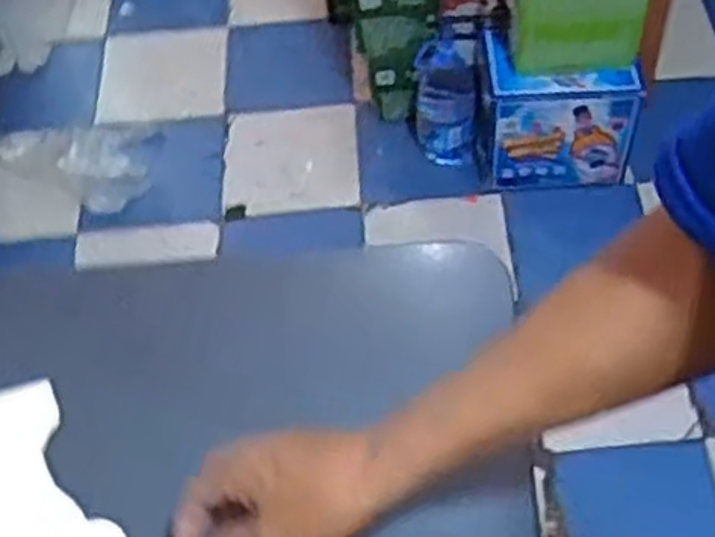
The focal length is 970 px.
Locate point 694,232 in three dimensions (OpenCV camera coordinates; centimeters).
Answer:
(14.2, -1.5, 39.5)

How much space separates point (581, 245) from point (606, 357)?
126.5 cm

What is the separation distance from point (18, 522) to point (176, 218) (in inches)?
42.07

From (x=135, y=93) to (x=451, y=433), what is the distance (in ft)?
5.053

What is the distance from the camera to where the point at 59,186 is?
1777 mm

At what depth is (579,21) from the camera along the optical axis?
57.44 inches

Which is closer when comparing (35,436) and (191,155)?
(35,436)

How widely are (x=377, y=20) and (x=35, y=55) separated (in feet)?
2.700

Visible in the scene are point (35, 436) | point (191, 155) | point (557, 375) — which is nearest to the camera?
point (557, 375)

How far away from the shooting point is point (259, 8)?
2.177m

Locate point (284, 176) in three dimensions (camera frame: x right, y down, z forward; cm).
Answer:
(-12.7, -17.0, 180.6)

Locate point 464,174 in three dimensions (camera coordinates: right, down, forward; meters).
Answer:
(0.198, -0.171, 1.753)

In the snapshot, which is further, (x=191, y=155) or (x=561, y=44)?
(x=191, y=155)

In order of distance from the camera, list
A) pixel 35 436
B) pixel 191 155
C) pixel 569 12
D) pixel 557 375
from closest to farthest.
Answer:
pixel 557 375
pixel 35 436
pixel 569 12
pixel 191 155

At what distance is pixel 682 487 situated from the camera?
131.9 cm

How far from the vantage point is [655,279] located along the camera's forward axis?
0.441m

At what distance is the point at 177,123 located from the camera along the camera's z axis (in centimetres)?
185.0

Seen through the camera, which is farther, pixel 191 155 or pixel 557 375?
pixel 191 155

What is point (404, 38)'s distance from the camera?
1673mm

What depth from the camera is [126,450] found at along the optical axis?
27.73 inches

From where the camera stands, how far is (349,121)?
1.844 meters

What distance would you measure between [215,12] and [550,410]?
72.97 inches

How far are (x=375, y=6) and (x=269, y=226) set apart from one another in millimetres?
412
